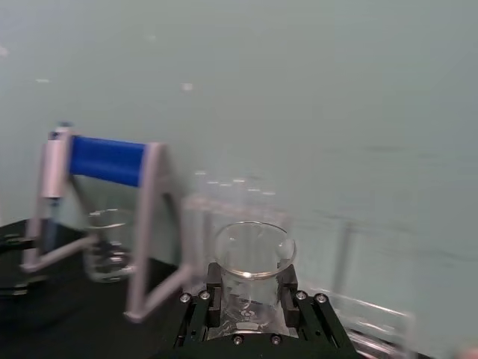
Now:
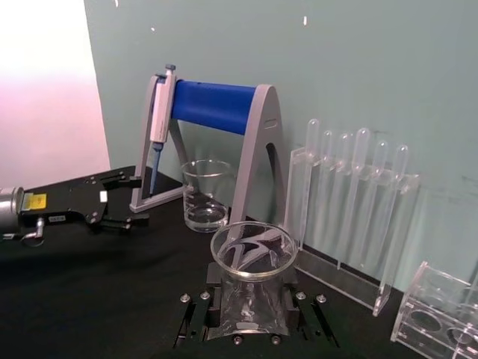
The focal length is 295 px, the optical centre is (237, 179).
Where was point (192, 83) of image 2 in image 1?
[89, 139]
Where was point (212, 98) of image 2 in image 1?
[109, 154]
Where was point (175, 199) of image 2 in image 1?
[76, 252]
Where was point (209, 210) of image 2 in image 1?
[114, 258]
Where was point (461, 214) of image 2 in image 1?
[318, 238]
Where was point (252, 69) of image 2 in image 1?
[147, 125]
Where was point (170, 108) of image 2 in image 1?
[66, 164]
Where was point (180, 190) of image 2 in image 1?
[81, 242]
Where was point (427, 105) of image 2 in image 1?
[285, 157]
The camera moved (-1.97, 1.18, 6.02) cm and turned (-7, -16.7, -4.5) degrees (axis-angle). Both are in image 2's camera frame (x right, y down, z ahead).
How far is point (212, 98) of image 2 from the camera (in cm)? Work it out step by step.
In image 1: (109, 154)
Lens distortion: small
Corrected for the turn = (109, 154) rotated by (7, 16.7, 4.5) degrees = (204, 114)
Shift in y = 114 - 98 = 16 px
Pixels from centre = 114 - 179 = -65 px
Depth = (focal length · move down - pixels from centre · move ahead) / shift = (295 · 1.18 - (-65) · 6.02) / 16 = (348.1 - (-391.3)) / 16 = 739.4 / 16 = 46.2 cm
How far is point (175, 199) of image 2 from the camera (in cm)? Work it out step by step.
In image 1: (76, 252)
Lens distortion: small
Corrected for the turn = (76, 252) rotated by (7, 16.7, 4.5) degrees = (173, 201)
Shift in x = 173 - 175 = -2 px, too small to triangulate
Depth by eye ≈ 68.4 cm
